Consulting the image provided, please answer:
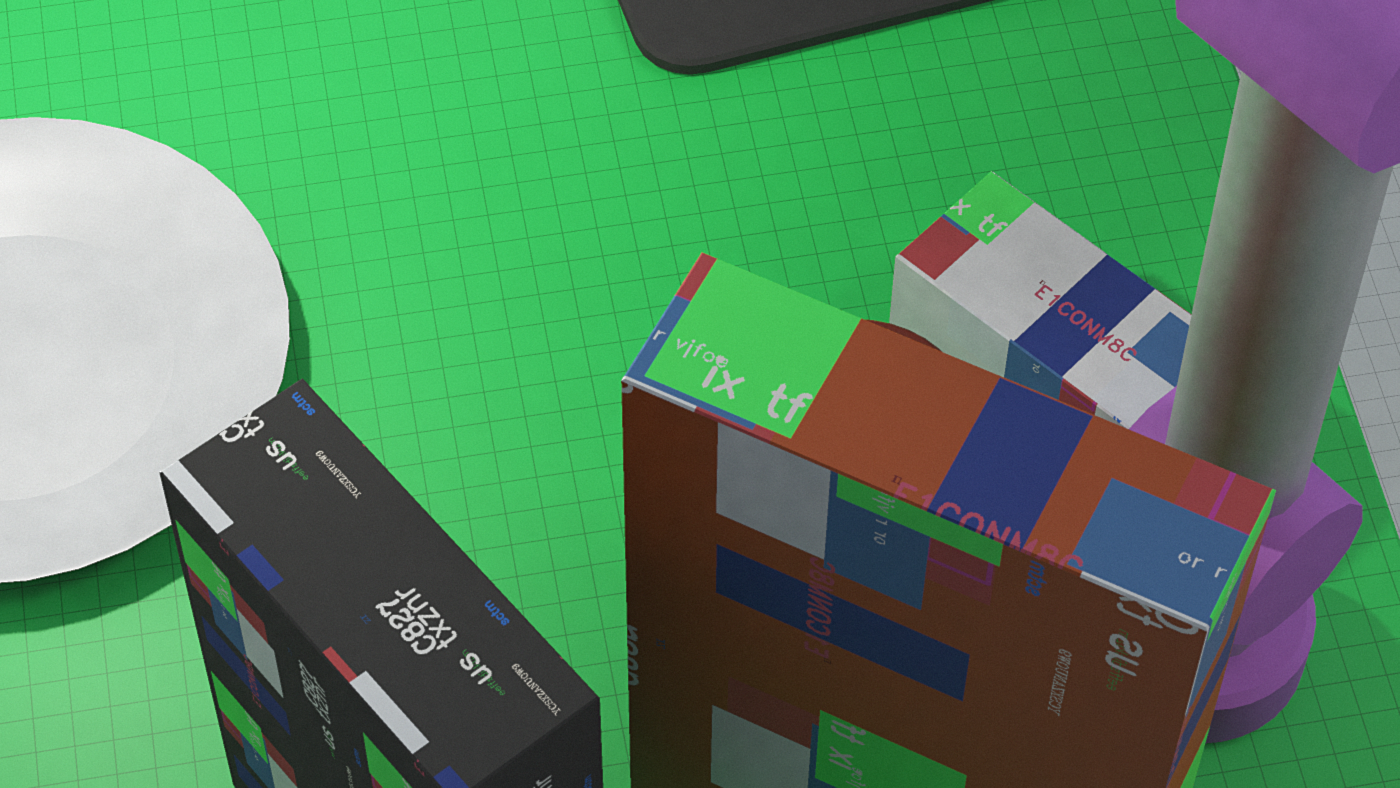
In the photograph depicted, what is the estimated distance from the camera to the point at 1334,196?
1046 mm

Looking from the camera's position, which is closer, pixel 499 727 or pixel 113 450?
pixel 499 727

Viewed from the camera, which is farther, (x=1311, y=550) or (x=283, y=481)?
(x=1311, y=550)

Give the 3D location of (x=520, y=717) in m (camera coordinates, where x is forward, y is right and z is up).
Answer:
(1.065, -0.056, -0.102)

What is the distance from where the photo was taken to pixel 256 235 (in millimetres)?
1421

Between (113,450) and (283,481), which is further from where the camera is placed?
(113,450)

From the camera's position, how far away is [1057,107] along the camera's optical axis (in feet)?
4.89

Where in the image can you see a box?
(1039, 305)

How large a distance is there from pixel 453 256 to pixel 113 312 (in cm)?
14.5

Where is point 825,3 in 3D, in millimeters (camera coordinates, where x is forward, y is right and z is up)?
(1508, 56, 174)

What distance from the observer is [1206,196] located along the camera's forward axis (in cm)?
146.3

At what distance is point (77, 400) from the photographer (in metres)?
1.40

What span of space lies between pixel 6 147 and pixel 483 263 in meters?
0.21

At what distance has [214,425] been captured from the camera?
1.38m

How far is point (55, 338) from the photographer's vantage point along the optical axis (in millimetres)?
1413

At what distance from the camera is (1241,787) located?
1306 mm

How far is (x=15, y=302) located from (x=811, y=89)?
35.7 centimetres

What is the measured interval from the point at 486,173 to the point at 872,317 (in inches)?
7.13
